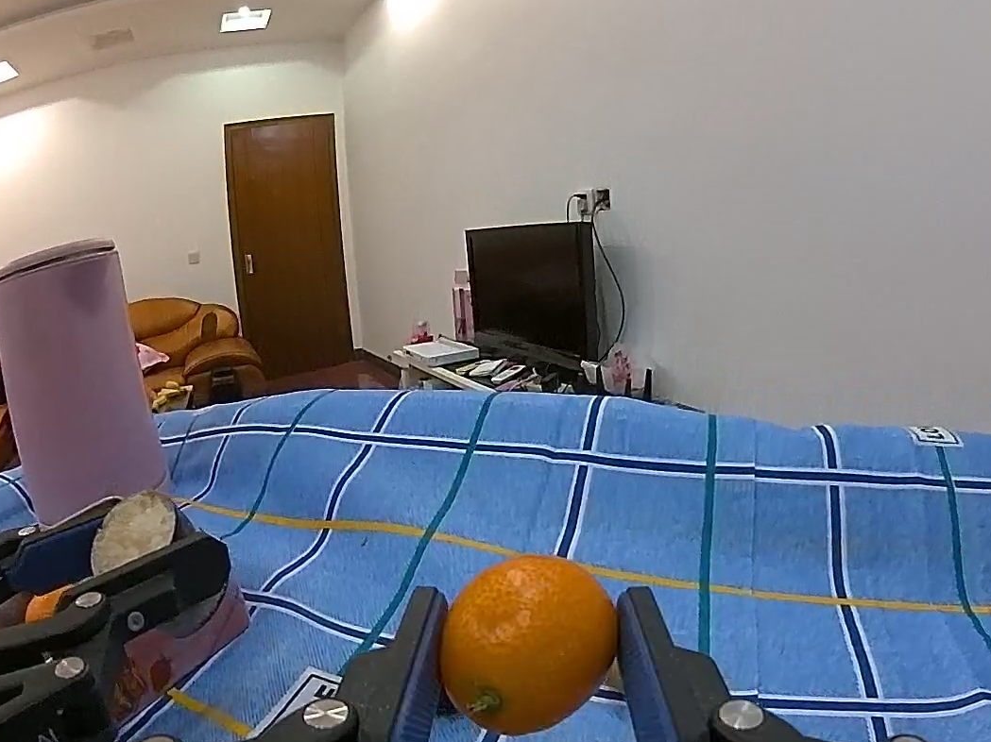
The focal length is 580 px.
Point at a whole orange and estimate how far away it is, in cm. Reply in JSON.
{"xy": [528, 642], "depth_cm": 10.0}
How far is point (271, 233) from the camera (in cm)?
384.8
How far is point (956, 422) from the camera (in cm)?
97.4
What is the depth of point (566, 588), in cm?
10.8
